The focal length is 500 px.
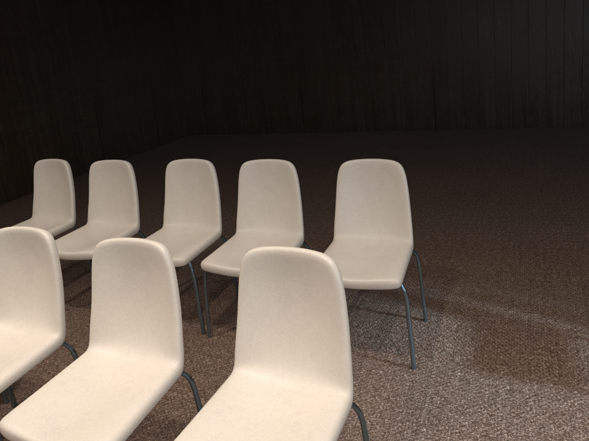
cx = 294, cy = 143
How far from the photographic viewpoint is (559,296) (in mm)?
2843

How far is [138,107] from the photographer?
8.19m

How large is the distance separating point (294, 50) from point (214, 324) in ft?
19.3

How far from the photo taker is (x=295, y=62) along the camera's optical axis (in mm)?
8231

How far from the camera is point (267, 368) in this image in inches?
67.9

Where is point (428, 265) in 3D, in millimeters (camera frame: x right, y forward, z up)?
(896, 3378, -820)

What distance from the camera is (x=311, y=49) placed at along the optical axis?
26.5 ft

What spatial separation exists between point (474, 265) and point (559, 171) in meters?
2.31

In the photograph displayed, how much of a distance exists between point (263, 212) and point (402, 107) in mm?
5134

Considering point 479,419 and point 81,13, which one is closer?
point 479,419

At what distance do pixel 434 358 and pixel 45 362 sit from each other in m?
2.06

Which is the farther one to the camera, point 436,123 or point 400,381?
point 436,123

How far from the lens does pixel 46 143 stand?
6.59 m

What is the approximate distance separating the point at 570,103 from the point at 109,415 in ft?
22.6

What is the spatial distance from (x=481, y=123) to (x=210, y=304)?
5.41m

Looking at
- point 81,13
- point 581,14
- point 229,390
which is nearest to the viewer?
point 229,390

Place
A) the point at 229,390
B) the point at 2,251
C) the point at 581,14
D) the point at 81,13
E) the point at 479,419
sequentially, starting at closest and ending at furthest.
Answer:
1. the point at 229,390
2. the point at 479,419
3. the point at 2,251
4. the point at 581,14
5. the point at 81,13

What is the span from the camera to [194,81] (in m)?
9.10

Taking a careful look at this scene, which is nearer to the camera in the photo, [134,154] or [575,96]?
[575,96]

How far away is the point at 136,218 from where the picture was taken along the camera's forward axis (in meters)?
3.33

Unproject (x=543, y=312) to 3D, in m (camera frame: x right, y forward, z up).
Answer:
(1.34, 2.71, -0.91)

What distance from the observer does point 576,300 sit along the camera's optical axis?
2.79 metres

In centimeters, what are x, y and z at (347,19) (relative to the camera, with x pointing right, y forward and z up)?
(81, 774, 190)
